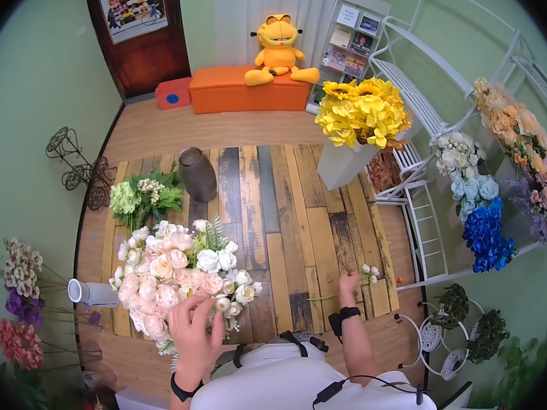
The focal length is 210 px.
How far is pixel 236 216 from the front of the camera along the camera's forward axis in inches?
30.51

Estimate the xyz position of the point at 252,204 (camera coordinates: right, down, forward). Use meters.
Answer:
(-0.082, -0.001, 0.800)

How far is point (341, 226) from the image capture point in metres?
0.789

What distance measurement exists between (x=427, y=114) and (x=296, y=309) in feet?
4.606

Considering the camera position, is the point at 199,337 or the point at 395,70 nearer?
the point at 199,337

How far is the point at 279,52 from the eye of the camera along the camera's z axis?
1.518 meters

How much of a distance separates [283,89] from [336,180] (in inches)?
53.64

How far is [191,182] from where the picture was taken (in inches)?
26.09

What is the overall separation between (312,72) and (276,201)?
1.427 metres

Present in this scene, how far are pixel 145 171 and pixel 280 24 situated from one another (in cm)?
158.8

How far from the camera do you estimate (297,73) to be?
158.9cm

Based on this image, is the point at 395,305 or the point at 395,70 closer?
the point at 395,305

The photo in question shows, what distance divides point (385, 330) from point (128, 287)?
1.533m

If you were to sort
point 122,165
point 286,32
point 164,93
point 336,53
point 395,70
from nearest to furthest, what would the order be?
1. point 122,165
2. point 395,70
3. point 286,32
4. point 336,53
5. point 164,93

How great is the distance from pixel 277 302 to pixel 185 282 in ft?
1.400

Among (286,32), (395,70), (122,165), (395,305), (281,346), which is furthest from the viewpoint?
(286,32)

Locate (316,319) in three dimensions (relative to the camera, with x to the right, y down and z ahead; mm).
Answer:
(151, 396, 638)

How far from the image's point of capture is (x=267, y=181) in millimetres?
846

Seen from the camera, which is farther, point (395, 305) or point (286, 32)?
point (286, 32)

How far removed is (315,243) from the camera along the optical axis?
753 millimetres

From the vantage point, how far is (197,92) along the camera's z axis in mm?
1619

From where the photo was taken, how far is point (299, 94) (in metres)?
1.751

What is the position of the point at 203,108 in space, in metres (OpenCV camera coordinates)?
(-0.649, -0.906, 1.746)
